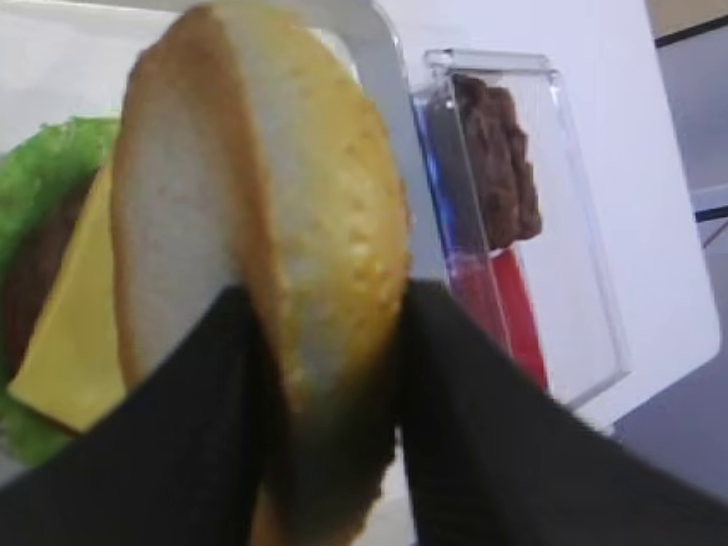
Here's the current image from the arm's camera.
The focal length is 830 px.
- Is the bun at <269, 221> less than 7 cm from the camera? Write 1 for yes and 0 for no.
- 0
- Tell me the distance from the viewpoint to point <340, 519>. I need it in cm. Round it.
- 12 cm
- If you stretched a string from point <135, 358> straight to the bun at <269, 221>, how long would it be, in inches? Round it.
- 3 in
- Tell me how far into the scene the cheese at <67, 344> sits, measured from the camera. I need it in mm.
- 235 mm
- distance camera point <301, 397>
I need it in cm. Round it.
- 10 cm
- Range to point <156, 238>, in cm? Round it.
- 14 cm
